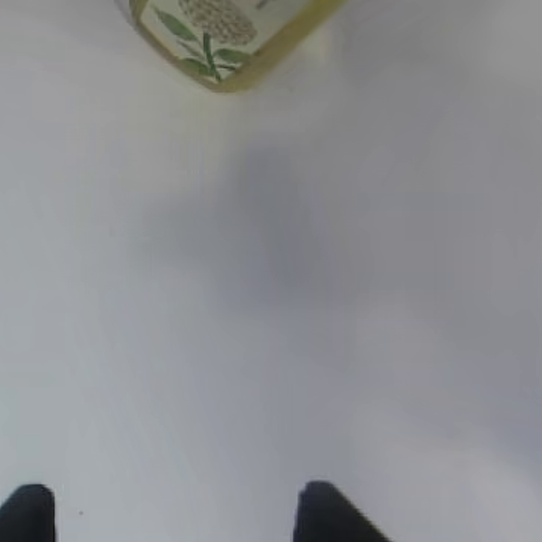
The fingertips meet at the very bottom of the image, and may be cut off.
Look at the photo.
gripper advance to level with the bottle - 14 cm
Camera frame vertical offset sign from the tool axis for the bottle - Up
